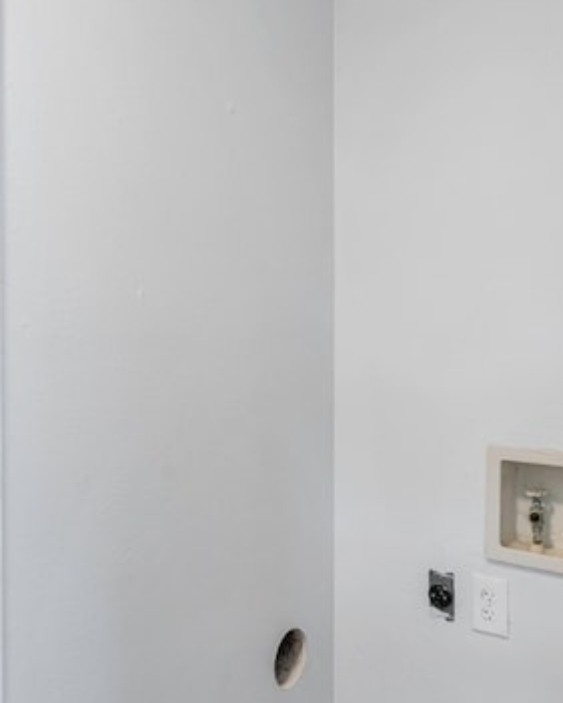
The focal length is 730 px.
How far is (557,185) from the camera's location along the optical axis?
1570 mm

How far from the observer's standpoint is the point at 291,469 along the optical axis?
169 centimetres

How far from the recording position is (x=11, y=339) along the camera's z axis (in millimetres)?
1102

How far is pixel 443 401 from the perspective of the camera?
66.4 inches

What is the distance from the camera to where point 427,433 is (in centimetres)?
170

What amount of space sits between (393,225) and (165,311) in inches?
26.4

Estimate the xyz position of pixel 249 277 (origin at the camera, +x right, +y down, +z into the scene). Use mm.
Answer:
(-67, -146, 1595)

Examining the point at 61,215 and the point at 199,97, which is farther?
the point at 199,97

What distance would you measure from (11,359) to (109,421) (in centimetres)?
22

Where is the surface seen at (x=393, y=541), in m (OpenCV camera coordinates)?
(0.28, 0.48, 1.74)

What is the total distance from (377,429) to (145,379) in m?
0.68

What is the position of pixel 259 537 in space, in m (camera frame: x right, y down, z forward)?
(-0.05, 0.42, 1.58)

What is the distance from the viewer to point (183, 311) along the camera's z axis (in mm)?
1419

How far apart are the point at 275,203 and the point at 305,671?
111 centimetres

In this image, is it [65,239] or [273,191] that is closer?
[65,239]

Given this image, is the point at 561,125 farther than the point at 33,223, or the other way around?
the point at 561,125

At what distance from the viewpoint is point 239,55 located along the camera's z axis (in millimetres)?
1603

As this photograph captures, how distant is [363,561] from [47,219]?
1.11 meters

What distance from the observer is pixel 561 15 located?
1590 millimetres

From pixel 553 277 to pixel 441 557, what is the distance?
2.21 feet

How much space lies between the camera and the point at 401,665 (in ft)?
5.60
